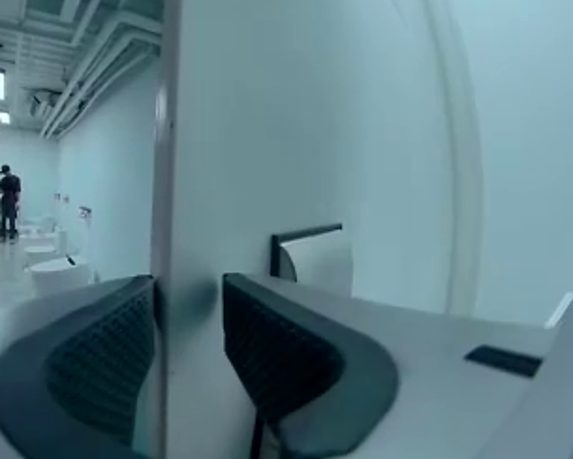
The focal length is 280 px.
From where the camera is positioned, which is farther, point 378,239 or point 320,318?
point 378,239

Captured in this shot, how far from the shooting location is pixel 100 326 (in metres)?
0.07

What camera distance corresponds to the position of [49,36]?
1253 mm

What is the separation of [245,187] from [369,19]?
0.25m

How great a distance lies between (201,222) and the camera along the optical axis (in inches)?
4.61

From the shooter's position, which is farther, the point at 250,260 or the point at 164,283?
the point at 250,260

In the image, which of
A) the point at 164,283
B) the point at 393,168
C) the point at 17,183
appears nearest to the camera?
the point at 164,283

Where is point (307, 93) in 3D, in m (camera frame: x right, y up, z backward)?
(0.015, 0.077, -0.155)

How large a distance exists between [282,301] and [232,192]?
5.4cm

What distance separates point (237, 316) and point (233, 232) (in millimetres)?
37

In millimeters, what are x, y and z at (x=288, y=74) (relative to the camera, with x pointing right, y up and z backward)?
(5, 83, -142)

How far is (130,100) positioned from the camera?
2.27 meters

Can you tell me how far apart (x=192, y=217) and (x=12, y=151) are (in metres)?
4.80

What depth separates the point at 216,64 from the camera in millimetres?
108

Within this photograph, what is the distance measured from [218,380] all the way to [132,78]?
116.36 inches

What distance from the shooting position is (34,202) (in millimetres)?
3187

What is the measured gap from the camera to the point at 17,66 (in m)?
1.74

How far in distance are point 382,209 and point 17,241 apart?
502.7cm

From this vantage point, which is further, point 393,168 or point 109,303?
point 393,168

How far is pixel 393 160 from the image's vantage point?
11.53 inches

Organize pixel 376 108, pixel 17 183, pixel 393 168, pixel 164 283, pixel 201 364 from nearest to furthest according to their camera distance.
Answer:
pixel 164 283
pixel 201 364
pixel 376 108
pixel 393 168
pixel 17 183

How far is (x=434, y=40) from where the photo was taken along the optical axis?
0.72 metres

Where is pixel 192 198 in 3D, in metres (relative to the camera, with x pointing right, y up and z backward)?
(-0.038, 0.012, -0.112)
